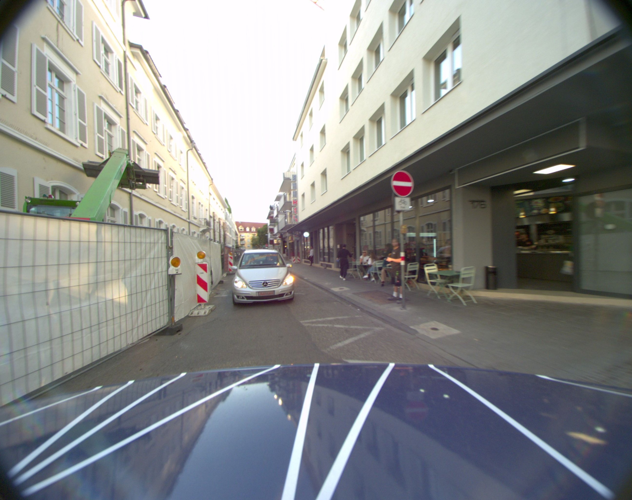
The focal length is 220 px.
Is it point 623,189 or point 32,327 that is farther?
point 623,189

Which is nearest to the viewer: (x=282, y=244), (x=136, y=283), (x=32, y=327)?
(x=32, y=327)

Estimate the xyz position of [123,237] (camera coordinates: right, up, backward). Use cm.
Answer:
(-283, 21, -324)

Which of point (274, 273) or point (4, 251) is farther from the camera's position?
point (274, 273)

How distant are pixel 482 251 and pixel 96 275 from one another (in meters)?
7.86

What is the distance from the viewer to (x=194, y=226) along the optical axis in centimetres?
2534

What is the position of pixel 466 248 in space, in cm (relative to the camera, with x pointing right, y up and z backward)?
(389, 10, -578)

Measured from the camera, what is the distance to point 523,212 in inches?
358

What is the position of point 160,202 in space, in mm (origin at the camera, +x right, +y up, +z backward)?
(-11348, 3620, -16057)

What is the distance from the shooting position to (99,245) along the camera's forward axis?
291 centimetres

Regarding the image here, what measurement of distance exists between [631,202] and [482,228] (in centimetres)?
246

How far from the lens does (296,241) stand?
91.4 feet

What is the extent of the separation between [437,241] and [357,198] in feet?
22.3

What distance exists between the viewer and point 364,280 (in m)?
9.51

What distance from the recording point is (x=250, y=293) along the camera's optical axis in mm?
5902

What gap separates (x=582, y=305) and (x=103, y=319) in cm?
875

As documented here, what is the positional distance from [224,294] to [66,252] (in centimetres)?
650

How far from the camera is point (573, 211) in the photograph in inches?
208

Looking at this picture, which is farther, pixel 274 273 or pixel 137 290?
pixel 274 273

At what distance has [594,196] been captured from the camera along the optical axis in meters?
4.99

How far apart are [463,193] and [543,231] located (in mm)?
6977

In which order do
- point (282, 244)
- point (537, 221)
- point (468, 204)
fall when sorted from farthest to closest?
point (282, 244) > point (537, 221) > point (468, 204)

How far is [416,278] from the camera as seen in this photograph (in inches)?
282
